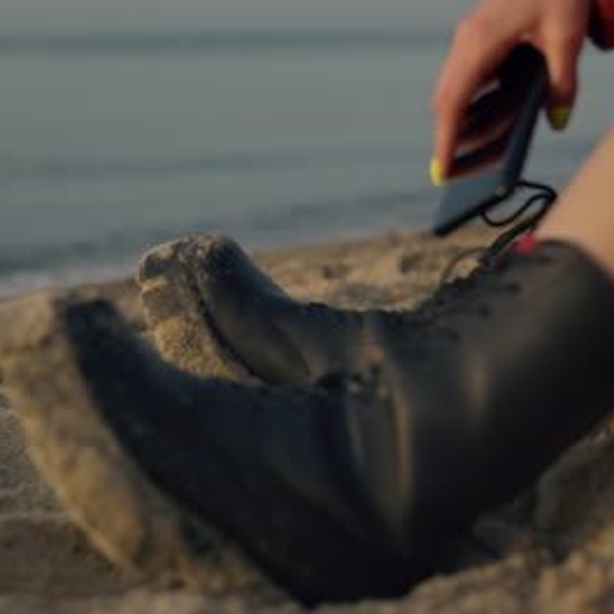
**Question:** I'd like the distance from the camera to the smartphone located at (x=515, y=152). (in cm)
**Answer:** 88.4 centimeters

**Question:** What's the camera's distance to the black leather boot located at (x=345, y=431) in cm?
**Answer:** 82.6 centimeters

